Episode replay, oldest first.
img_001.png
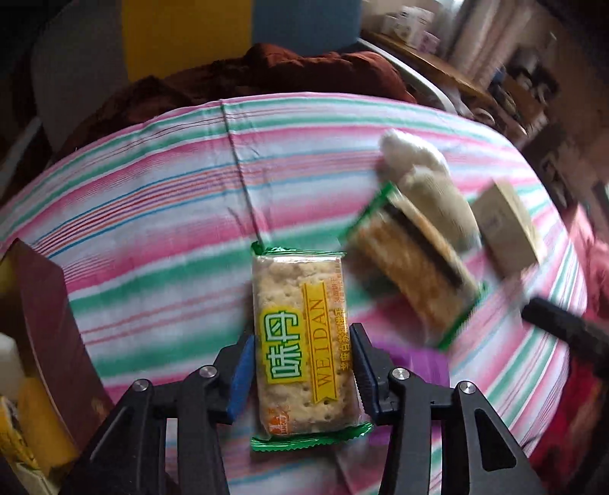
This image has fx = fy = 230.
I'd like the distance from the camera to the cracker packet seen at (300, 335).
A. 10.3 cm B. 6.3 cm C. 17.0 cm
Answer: A
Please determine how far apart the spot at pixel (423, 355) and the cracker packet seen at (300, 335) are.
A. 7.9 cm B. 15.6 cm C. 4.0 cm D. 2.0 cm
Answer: A
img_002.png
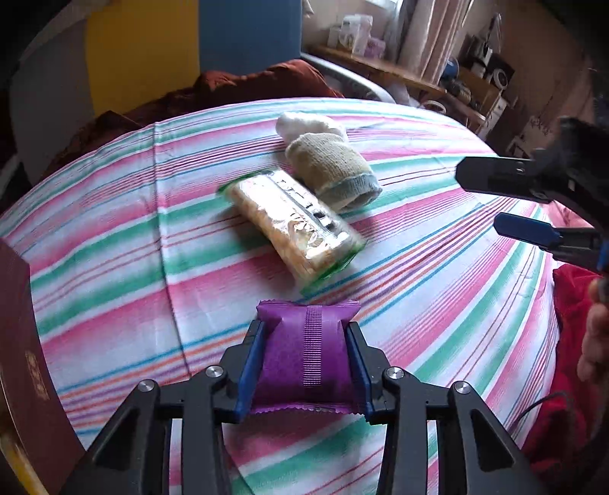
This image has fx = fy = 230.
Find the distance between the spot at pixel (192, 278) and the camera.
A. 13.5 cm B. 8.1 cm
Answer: A
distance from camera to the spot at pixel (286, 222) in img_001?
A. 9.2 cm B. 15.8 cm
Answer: B
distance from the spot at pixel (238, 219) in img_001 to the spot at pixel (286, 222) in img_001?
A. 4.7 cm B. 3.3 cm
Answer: B
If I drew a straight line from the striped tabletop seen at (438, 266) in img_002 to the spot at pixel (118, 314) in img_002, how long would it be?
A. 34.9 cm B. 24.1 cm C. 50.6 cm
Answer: B
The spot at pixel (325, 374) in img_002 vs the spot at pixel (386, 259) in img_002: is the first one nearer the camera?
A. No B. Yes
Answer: B
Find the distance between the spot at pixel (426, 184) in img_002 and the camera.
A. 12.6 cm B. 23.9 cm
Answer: B
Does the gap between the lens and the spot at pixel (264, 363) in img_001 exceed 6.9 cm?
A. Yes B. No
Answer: A
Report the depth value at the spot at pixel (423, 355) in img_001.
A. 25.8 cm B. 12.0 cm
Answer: B
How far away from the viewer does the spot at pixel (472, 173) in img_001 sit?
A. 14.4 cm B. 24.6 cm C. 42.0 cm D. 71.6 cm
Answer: B
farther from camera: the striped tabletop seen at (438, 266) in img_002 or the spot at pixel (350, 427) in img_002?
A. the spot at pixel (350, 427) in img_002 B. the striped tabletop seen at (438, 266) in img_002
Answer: B
